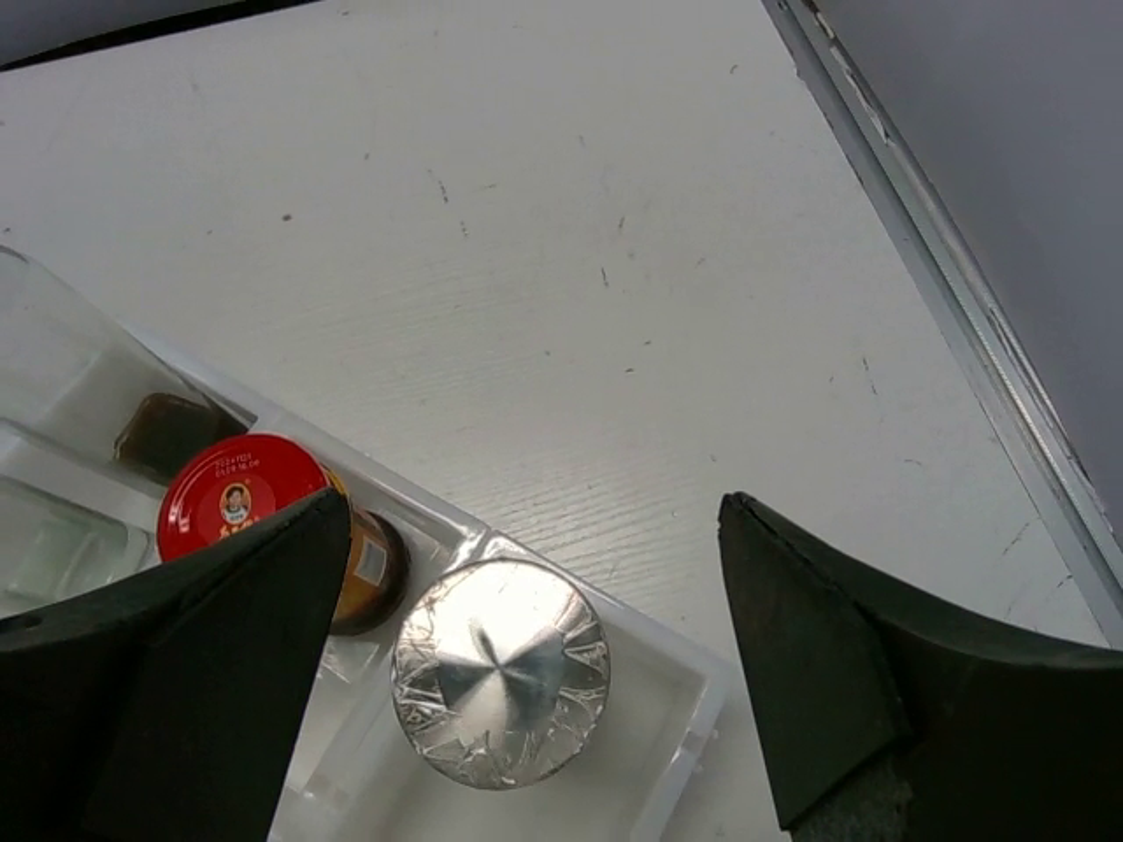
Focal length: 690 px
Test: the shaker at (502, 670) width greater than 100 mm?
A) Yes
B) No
B)
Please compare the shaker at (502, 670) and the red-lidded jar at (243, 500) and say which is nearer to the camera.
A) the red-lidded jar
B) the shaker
B)
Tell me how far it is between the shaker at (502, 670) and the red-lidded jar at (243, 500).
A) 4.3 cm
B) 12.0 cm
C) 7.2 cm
B)
